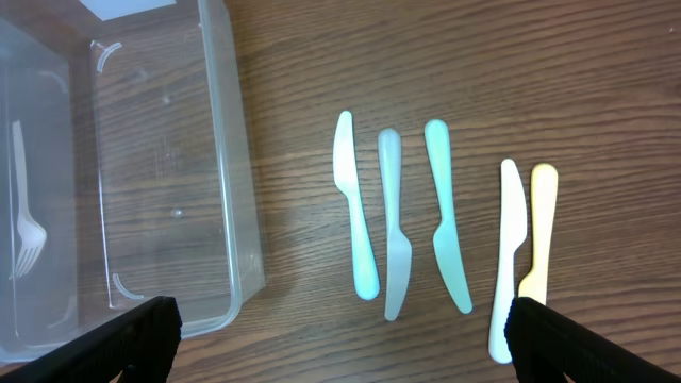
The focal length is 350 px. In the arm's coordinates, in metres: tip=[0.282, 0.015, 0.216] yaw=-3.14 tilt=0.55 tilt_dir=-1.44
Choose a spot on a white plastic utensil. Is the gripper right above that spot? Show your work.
White plastic utensil: at (365, 271)
Going straight down, the gripper lands at: (357, 256)
Error right in the image: about 0.007 m
Error up in the image: about -0.014 m
Image right, in the arm's axes = (cos(yaw), sin(yaw)) = (cos(-3.14), sin(-3.14)) = (-1.000, -0.002)
Image up, in the arm's axes = (-sin(yaw), cos(yaw)) = (0.002, -1.000)
Move = error right * image right + error up * image up = 0.007 * (-1.000, -0.002) + (-0.014) * (0.002, -1.000) = (-0.007, 0.014) m
Goal = tip + move = (0.282, 0.015) + (-0.007, 0.014) = (0.275, 0.029) m
Distance to move = sqrt((-0.007)^2 + 0.014^2) = 0.016 m
Lined up (within 0.02 m)? 0.016 < 0.02, so yes
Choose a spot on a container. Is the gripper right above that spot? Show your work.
Container: at (121, 105)
Going straight down, the gripper lands at: (357, 256)
Error right in the image: about -0.252 m
Error up in the image: about 0.152 m
Image right, in the arm's axes = (cos(yaw), sin(yaw)) = (cos(-3.14), sin(-3.14)) = (-1.000, -0.002)
Image up, in the arm's axes = (-sin(yaw), cos(yaw)) = (0.002, -1.000)
Move = error right * image right + error up * image up = -0.252 * (-1.000, -0.002) + 0.152 * (0.002, -1.000) = (0.252, -0.151) m
Goal = tip + move = (0.282, 0.015) + (0.252, -0.151) = (0.534, -0.136) m
Distance to move = sqrt(0.252^2 + (-0.151)^2) = 0.294 m
Lined up (within 0.02 m)? 0.294 >= 0.02, so no
